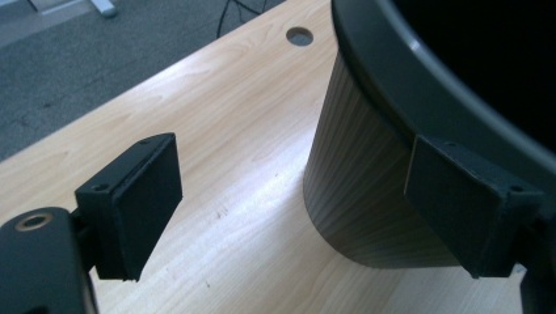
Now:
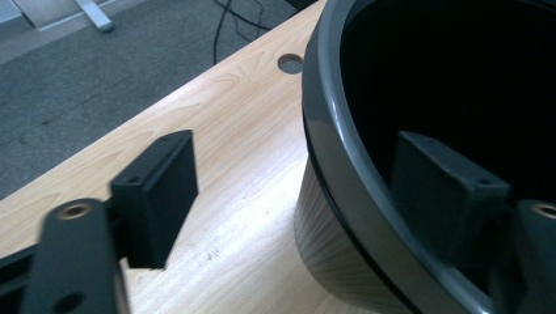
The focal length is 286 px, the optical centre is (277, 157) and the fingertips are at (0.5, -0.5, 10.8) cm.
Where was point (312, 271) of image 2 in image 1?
[321, 231]
